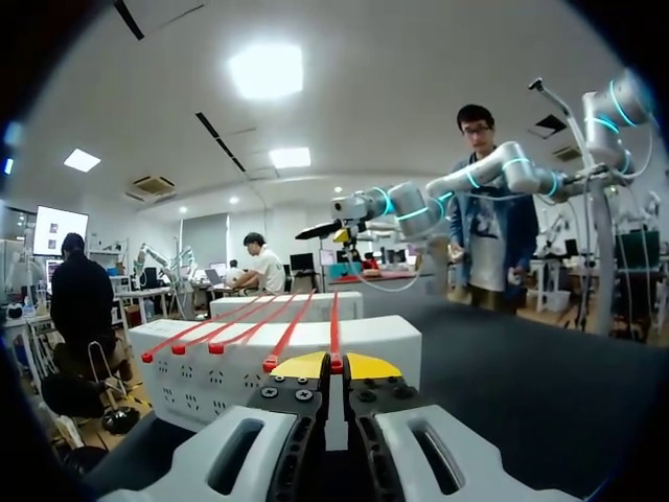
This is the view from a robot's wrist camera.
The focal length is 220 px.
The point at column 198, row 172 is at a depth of 2.93 m.
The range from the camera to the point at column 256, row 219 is 5.18 m.
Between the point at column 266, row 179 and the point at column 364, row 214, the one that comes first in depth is the point at column 364, row 214.
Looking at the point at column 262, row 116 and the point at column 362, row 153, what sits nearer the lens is the point at column 262, row 116.
